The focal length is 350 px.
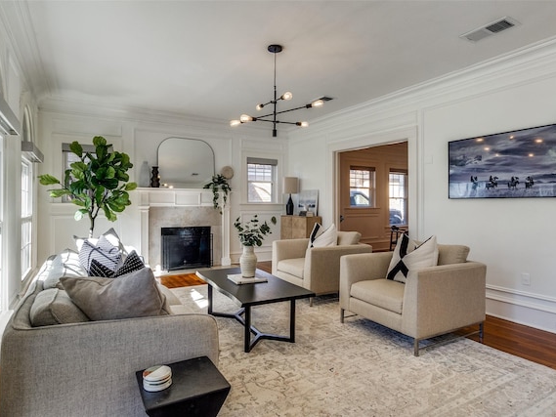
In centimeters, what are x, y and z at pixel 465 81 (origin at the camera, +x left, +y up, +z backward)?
(-217, 147, -404)

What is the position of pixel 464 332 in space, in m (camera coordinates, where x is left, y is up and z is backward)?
(-1.73, -1.15, -3.24)

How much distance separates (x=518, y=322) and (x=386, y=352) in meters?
1.77

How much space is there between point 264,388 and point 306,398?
11.4 inches

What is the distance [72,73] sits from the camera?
420cm

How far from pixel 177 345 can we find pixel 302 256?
10.7ft

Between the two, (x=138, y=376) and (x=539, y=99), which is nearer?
(x=138, y=376)

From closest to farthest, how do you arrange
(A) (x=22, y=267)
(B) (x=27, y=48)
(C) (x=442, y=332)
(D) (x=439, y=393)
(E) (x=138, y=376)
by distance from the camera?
(E) (x=138, y=376), (D) (x=439, y=393), (C) (x=442, y=332), (B) (x=27, y=48), (A) (x=22, y=267)

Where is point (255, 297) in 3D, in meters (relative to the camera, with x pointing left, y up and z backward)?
(0.18, -0.73, -2.86)

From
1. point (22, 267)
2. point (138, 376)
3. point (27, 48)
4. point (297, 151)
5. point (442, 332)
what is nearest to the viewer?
point (138, 376)

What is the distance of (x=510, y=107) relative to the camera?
3652 millimetres

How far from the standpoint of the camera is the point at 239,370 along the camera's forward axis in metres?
2.50

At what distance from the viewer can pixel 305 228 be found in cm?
634

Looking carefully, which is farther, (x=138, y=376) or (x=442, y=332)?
(x=442, y=332)

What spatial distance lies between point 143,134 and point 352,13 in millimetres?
4321

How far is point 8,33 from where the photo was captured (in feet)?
9.72

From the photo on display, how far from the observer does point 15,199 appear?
10.7ft

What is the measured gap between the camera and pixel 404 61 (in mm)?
3741

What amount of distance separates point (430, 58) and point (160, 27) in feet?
8.84

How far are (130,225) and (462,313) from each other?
195 inches

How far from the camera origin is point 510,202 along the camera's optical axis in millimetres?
3651

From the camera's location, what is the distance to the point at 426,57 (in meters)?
3.64

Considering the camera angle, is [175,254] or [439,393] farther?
[175,254]
